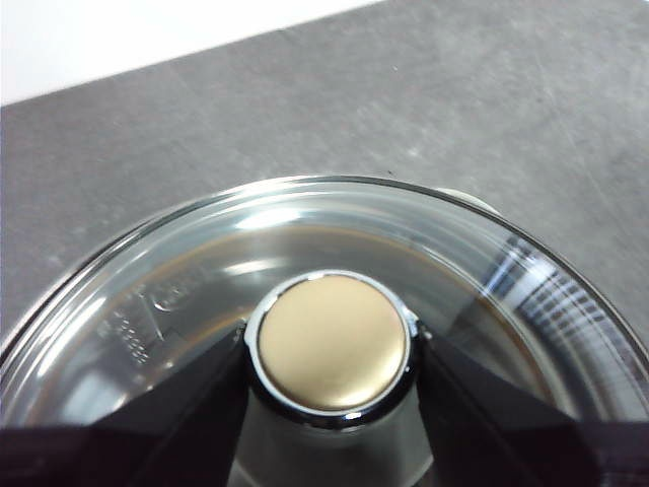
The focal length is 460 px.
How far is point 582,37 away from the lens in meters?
0.62

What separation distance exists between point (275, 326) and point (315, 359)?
1.3 centimetres

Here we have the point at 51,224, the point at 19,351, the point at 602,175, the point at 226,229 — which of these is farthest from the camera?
the point at 602,175

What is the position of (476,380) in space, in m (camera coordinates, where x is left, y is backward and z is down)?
(-0.029, -0.094, 0.028)

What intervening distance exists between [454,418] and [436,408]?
0.42 inches

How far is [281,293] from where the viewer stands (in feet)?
0.38

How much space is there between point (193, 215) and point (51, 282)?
233 millimetres

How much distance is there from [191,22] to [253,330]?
0.53 m

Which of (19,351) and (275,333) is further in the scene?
(19,351)

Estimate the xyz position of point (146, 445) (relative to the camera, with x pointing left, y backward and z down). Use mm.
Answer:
(28, -69, 30)

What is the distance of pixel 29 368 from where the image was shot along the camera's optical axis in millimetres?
153

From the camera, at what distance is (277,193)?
7.80 inches

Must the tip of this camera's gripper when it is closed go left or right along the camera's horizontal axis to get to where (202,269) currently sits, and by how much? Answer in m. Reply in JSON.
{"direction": "left", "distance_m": 0.053}

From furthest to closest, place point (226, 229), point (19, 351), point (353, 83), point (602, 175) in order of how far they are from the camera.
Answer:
point (353, 83) → point (602, 175) → point (226, 229) → point (19, 351)

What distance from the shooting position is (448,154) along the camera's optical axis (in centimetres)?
46.0

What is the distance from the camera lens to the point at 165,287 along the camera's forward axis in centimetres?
18.1

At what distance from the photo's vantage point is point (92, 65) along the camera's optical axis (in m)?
0.51

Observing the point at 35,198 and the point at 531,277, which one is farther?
the point at 35,198

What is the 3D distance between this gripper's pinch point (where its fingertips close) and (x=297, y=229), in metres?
0.07

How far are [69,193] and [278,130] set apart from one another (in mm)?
200

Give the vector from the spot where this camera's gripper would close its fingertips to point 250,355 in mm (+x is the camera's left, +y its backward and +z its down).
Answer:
(20, 20, 0)

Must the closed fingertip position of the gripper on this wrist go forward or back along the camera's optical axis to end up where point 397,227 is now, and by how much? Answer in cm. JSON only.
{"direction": "forward", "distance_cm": 6.4}

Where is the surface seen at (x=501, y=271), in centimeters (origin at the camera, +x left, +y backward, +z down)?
(-6.6, -18.1, 1.1)

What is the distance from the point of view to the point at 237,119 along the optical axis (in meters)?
0.48

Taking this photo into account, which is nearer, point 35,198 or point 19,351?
point 19,351

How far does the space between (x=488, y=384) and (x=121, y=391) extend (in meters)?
0.13

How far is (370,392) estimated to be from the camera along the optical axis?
0.326ft
